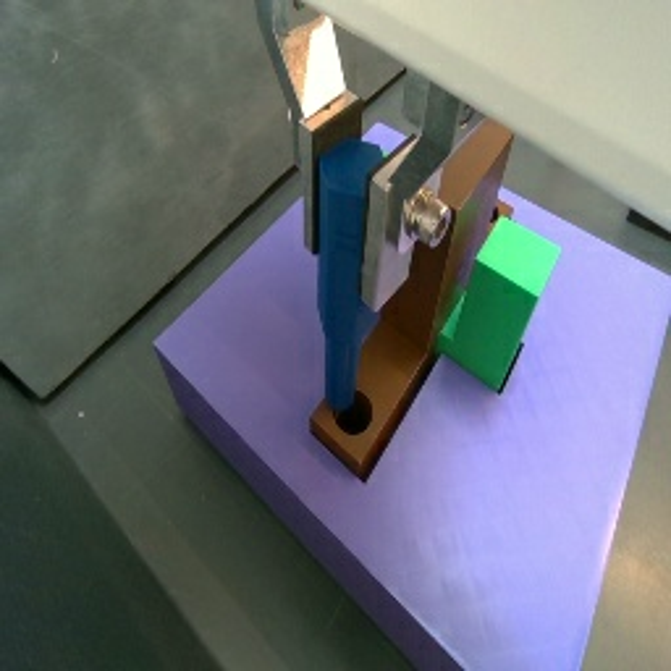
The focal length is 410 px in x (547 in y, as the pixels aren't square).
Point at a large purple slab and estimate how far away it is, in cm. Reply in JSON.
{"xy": [480, 536], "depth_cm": 18.1}
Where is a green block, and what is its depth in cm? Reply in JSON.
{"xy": [486, 328], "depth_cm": 20.1}
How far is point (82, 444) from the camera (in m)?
0.27
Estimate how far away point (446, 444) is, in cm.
20.2
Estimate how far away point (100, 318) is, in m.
0.30
